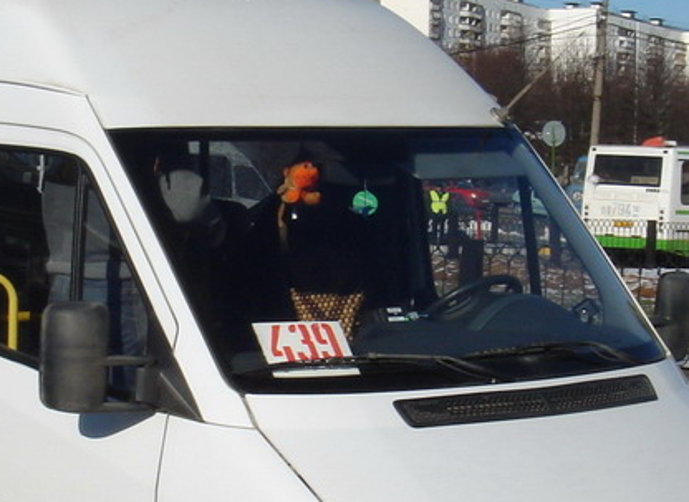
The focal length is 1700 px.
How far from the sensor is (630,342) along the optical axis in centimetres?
542

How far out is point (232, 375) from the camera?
14.8 ft

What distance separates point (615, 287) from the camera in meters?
5.65

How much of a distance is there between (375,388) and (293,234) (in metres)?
0.59

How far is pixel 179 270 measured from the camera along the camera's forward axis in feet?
15.3

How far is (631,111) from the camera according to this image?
7020 centimetres

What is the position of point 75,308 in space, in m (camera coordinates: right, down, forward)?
(-0.70, 0.15, 4.37)

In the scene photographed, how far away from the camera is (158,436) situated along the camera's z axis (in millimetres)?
4515

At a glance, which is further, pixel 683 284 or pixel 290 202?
pixel 683 284

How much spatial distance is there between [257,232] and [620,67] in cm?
7262

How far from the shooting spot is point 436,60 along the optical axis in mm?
5760

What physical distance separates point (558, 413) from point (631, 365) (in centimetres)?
53

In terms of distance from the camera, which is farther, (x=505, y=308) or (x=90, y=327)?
(x=505, y=308)

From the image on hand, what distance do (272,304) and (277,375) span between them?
28 centimetres

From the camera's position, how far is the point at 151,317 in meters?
4.65

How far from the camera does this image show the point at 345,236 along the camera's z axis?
507cm

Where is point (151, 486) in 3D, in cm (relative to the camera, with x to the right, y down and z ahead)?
(-51, 63, 448)

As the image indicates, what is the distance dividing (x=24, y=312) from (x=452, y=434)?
136 cm

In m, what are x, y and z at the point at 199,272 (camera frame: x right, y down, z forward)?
(-0.40, 0.06, 4.71)

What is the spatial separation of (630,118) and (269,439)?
6740cm
